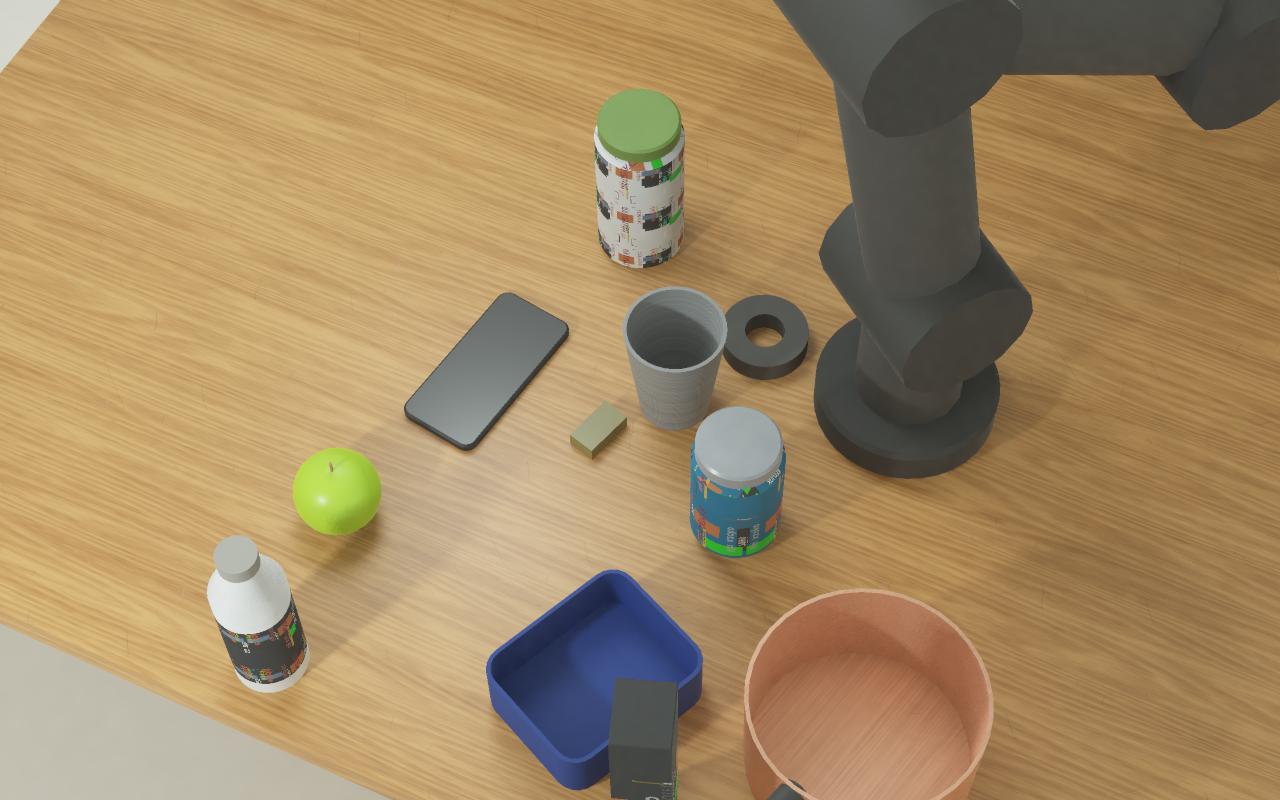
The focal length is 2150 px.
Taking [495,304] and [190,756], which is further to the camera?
[190,756]

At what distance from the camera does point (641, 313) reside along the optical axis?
1651 mm

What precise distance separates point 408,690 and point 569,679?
0.118 meters

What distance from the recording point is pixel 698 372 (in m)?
1.613

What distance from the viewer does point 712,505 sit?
5.155 feet

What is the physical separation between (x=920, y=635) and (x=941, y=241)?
288mm

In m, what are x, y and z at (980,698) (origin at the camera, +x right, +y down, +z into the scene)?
(0.236, 0.207, 1.491)

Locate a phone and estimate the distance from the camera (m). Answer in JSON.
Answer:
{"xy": [486, 371], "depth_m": 1.718}

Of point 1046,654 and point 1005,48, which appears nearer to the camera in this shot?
point 1005,48

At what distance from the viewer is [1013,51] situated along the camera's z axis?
4.187 ft

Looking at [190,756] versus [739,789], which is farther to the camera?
[190,756]

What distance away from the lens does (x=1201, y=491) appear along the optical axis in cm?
166.0

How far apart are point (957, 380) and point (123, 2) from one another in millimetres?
867

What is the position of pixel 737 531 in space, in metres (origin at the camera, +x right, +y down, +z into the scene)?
(0.072, 0.097, 1.592)

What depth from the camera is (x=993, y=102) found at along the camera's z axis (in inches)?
73.86

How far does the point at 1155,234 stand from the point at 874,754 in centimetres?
53.7

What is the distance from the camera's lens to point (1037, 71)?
1370 mm

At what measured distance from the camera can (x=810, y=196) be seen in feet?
5.977

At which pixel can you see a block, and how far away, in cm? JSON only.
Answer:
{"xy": [598, 430], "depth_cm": 168.1}
